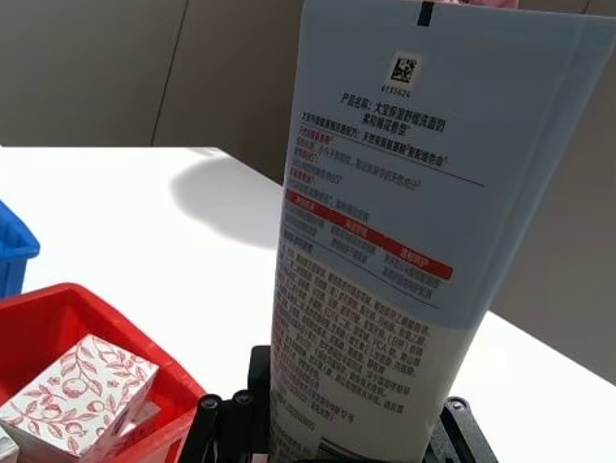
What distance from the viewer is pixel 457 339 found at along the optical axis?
0.10 m

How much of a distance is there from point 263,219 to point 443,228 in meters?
0.81

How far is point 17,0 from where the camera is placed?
50.35 inches

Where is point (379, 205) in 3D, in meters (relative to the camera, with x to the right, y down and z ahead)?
(0.014, -0.005, 0.099)

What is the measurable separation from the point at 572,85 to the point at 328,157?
0.149 ft

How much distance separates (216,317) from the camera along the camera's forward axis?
24.18 inches

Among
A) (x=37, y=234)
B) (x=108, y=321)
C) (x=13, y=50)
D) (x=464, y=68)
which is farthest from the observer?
(x=13, y=50)

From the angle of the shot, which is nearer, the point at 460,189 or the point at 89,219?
the point at 460,189

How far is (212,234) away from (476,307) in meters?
0.71

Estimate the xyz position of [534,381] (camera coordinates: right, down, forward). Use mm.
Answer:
(319, 211, 724)

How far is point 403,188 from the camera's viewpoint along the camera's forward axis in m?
0.10

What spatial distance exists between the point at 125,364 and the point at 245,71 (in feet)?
5.29

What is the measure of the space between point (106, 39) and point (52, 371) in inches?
53.11

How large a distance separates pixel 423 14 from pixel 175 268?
2.061 ft

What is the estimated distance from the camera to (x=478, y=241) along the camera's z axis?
0.09 meters

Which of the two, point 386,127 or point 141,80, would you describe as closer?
point 386,127

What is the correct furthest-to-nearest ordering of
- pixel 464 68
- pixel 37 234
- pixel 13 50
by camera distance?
pixel 13 50 > pixel 37 234 > pixel 464 68

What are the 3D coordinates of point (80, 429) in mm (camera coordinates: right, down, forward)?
(-144, 125, 319)

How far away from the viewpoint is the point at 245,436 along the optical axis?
0.452 feet

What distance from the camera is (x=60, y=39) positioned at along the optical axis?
4.518 ft

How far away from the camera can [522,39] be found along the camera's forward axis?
0.251ft

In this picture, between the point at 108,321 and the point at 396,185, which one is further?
the point at 108,321

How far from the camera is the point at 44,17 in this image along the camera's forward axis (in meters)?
1.33
